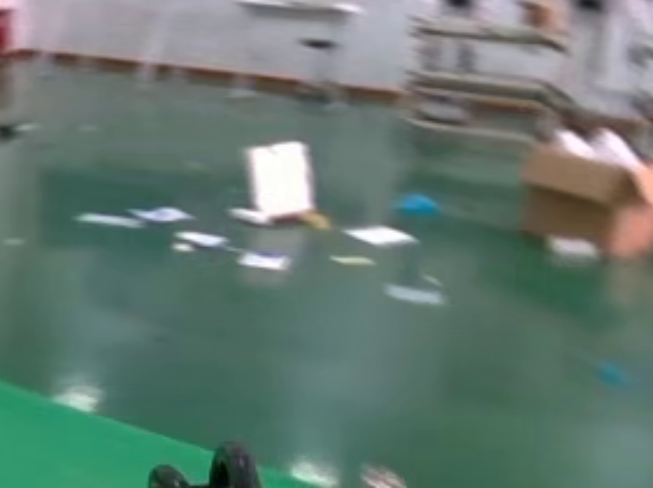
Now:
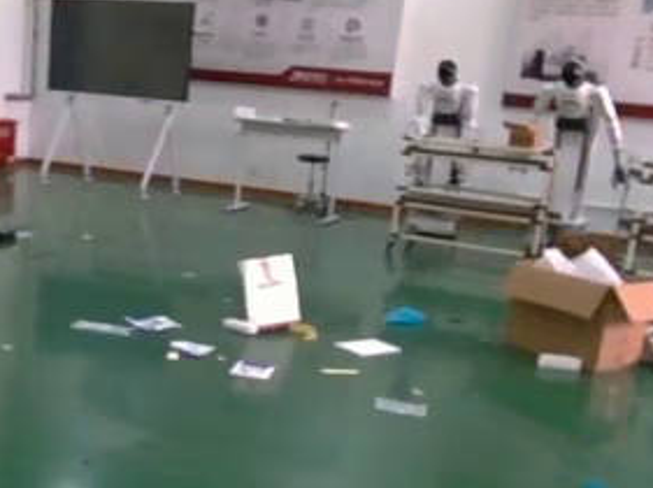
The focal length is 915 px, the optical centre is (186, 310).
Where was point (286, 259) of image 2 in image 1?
[295, 147]
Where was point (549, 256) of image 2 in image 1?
[565, 140]
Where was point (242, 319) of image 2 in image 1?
[251, 209]
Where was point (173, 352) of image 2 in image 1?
[182, 243]
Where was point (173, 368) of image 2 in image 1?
[182, 259]
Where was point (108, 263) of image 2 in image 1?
[111, 155]
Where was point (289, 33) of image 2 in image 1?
out of view
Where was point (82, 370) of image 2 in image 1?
[91, 264]
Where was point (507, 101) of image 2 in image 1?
out of view
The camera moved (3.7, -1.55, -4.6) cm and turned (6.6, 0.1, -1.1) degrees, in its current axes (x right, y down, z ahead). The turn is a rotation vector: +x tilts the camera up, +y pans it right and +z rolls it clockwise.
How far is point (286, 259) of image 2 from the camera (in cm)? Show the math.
In image 1: (295, 147)
Lens distortion: small
Corrected for the turn = (295, 147) rotated by (-6.6, -0.1, 1.1) degrees = (294, 256)
Parallax in x = 294 - 286 = 8 px, too small to triangulate
Depth ≈ 431.0 cm
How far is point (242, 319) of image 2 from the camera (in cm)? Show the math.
In image 1: (251, 209)
Lens distortion: small
Corrected for the turn = (251, 209) rotated by (-6.6, -0.1, 1.1) degrees = (250, 316)
Parallax in x = 250 - 242 = 8 px, too small to triangulate
Depth ≈ 454.4 cm
